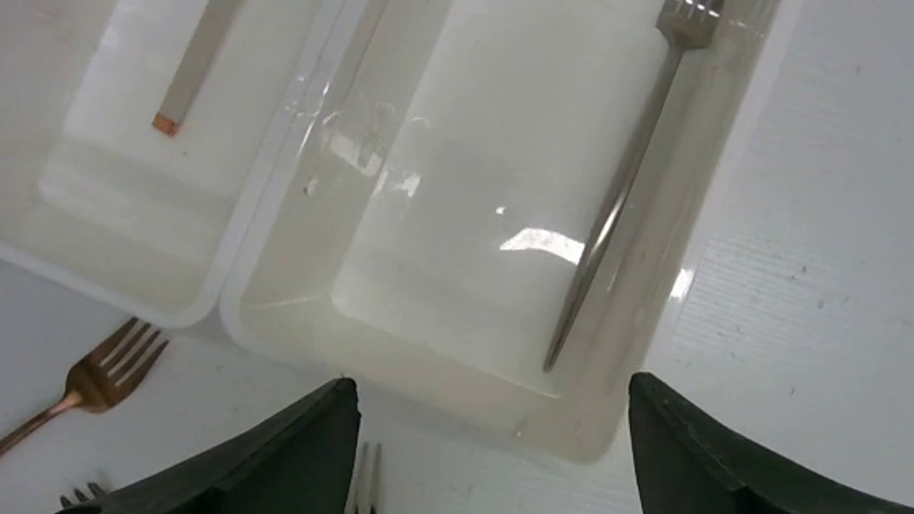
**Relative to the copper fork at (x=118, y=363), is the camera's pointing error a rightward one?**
yes

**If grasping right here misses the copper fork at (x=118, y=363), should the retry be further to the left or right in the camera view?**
left

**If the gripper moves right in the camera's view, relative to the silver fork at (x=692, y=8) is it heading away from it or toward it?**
toward it

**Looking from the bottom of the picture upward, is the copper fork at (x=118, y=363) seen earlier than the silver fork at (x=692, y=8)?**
yes

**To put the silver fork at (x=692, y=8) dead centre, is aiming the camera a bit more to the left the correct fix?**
no

